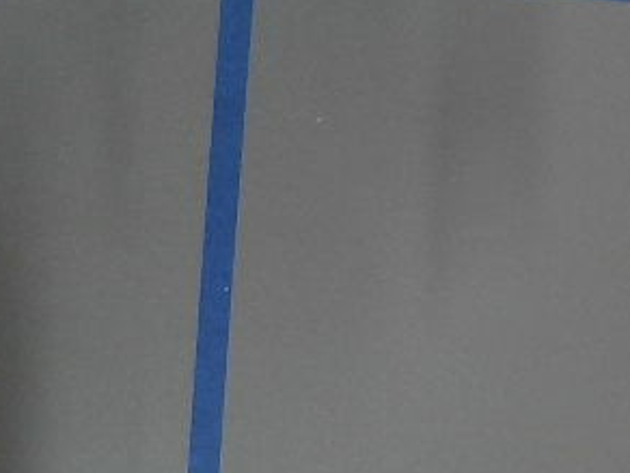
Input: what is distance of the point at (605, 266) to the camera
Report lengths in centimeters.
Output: 32.5 centimeters, roughly.
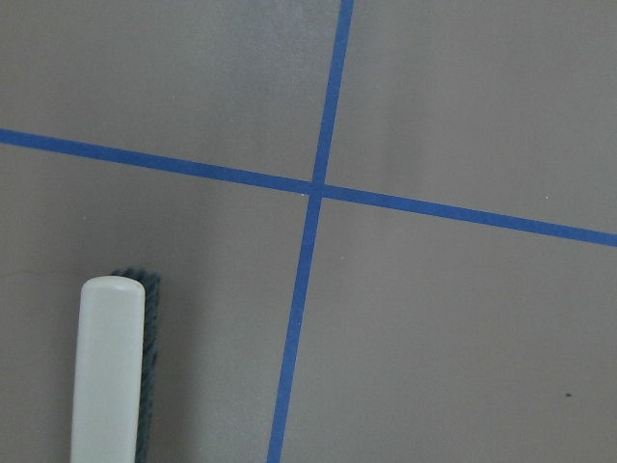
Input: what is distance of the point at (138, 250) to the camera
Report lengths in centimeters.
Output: 32.5 centimeters, roughly.
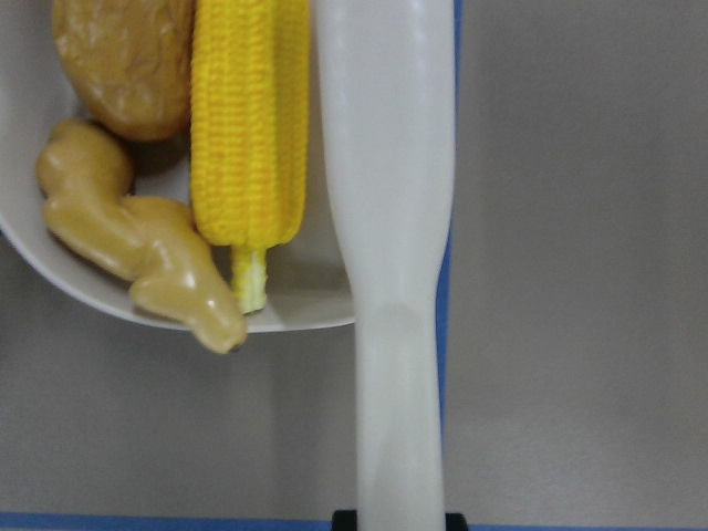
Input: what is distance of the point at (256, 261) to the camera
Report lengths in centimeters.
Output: 23.1 centimeters, roughly.
